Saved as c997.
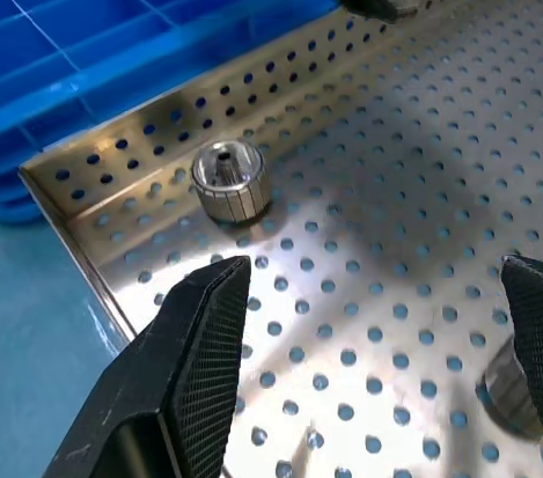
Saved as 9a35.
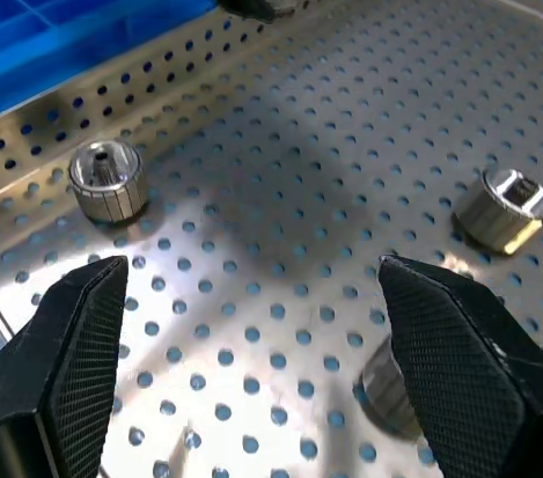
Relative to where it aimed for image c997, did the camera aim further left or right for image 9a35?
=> right
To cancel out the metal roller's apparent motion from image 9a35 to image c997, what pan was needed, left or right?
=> right
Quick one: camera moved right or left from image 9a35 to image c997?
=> left
